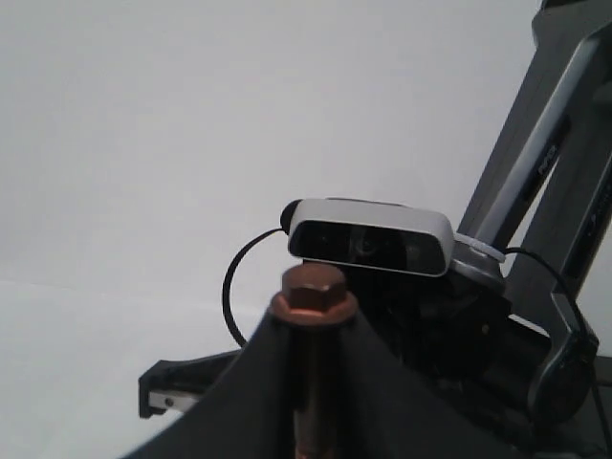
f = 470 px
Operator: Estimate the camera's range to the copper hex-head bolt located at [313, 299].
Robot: Somewhere near 9.7 cm.
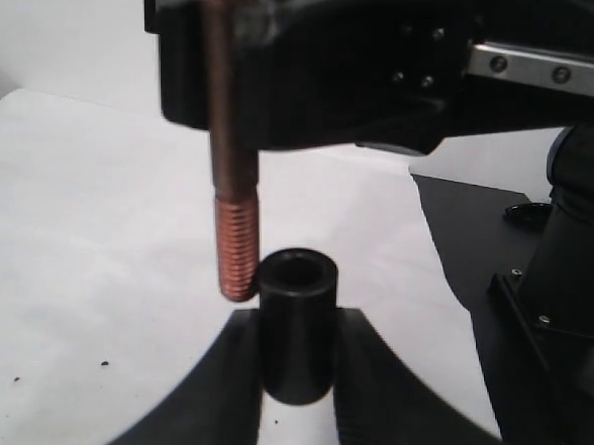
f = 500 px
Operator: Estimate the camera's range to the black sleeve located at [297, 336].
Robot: Somewhere near 10.6 cm.
